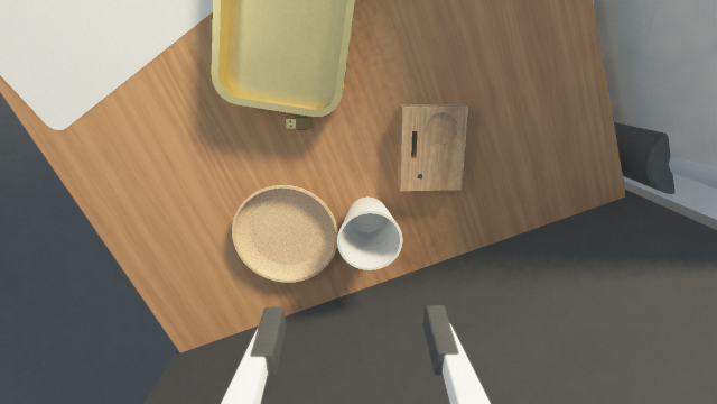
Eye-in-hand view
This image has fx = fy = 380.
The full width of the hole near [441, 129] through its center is 37 millimetres.
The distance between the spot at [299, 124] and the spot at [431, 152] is 160 millimetres.
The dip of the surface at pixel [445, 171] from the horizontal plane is 0 degrees.
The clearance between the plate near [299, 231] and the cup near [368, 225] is 13 millimetres.
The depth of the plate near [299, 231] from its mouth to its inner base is 14 millimetres.
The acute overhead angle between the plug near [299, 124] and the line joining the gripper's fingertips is 0 degrees.
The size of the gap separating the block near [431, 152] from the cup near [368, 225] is 27 millimetres.
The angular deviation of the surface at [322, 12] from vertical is 90 degrees.
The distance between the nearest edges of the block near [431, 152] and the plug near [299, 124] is 106 millimetres.
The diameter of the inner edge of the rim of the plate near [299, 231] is 131 millimetres.
